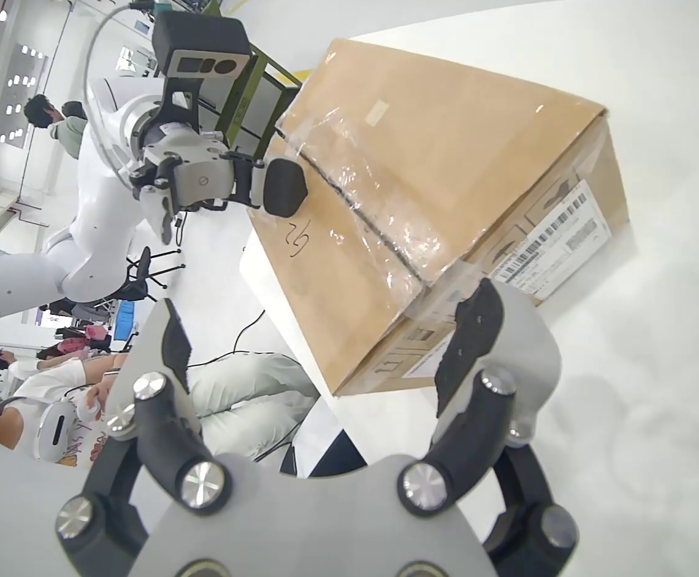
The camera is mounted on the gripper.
The labelled end wall at (552, 242) and the point at (465, 248): distance? A rough figure will do.
Approximately 8 cm

How far off is the labelled end wall at (552, 242) from whoever took this picture? A rough figure will do.
Approximately 20 cm

Could you estimate how far the point at (124, 135) is from the camera? A rough figure will do.
Approximately 26 cm

Camera-to-point at (312, 282) range? A rough figure will do.
Approximately 27 cm

depth from camera for the point at (584, 5)
A rough figure will do.
Approximately 29 cm

